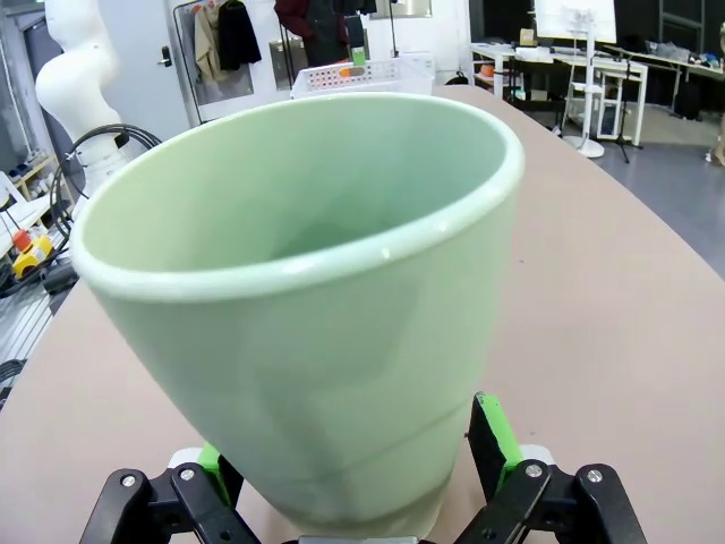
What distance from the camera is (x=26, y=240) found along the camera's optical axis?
0.628m

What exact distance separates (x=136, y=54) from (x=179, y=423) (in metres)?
4.198

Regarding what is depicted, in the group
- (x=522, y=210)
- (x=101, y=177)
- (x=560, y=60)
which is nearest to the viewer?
(x=522, y=210)

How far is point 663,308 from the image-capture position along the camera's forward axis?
23.8 centimetres

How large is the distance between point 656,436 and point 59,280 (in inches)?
32.87

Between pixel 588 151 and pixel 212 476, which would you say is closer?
pixel 212 476

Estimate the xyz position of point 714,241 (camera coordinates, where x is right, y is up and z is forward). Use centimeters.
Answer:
(189.5, 24.1, 162.6)

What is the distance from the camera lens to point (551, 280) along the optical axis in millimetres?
276

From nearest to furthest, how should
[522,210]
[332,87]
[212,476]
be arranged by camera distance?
[212,476] → [522,210] → [332,87]

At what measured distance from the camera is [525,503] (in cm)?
8.4

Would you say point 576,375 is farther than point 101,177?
No

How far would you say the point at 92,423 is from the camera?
0.215 m

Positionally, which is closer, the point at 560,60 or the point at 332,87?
the point at 332,87

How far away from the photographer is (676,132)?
9.867 feet

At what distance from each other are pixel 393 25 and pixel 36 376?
407.4 centimetres

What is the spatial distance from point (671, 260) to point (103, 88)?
89.9 cm

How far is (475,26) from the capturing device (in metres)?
3.409

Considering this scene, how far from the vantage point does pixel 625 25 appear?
3075 mm

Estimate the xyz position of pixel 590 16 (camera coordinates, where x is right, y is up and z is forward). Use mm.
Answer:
(1538, 1827, 2039)

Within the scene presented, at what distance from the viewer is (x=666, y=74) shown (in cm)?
328.2

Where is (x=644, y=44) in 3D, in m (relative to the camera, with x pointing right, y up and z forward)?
(3.021, 2.603, 3.112)

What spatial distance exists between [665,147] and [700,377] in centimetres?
362.4

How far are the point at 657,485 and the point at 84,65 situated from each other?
0.900 m
